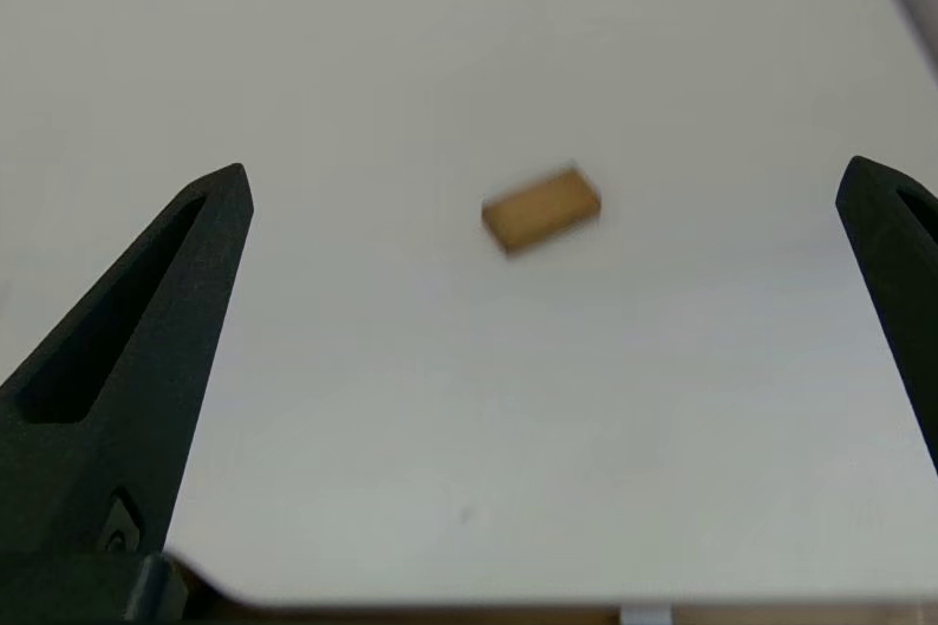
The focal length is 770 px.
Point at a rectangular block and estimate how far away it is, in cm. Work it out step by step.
Pixel: (557, 202)
Edge pixels: (490, 232), (592, 188)
Span in the image = √((592 - 490)² + (232 - 188)²) = 111 px
Actual span ≈ 6.3 cm
Depth = focal length · actual span / span in the image = 770 · 6.3 / 111 = 43.7 cm
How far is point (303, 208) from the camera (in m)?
0.448
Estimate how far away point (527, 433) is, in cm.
35.8
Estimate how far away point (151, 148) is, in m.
0.482
